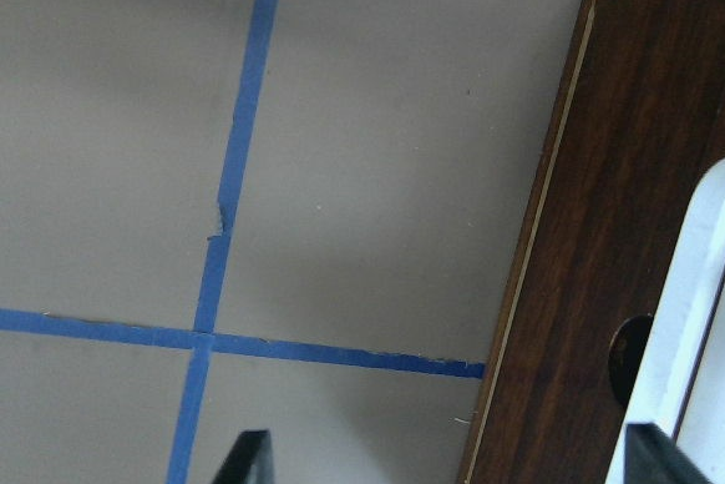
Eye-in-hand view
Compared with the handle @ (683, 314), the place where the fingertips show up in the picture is lower.
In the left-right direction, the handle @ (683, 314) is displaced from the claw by 0.068 m right.
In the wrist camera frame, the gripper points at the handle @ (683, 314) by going up.
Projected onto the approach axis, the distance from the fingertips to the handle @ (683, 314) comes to 0.006 m.
